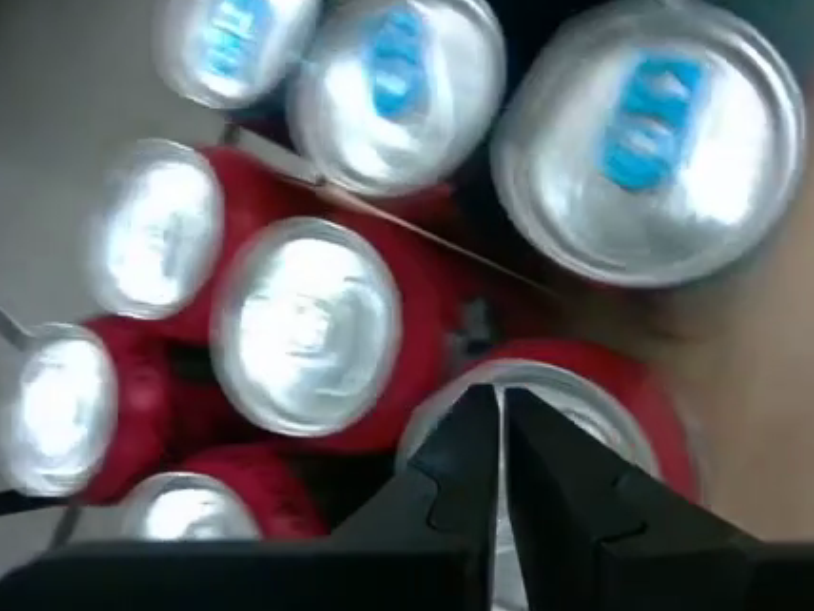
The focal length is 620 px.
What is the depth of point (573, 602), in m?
0.066
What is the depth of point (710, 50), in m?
0.106
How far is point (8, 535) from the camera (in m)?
1.820
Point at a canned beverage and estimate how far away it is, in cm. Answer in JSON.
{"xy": [651, 139], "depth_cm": 11.0}
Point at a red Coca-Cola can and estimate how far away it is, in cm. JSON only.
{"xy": [232, 495], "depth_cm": 16.0}
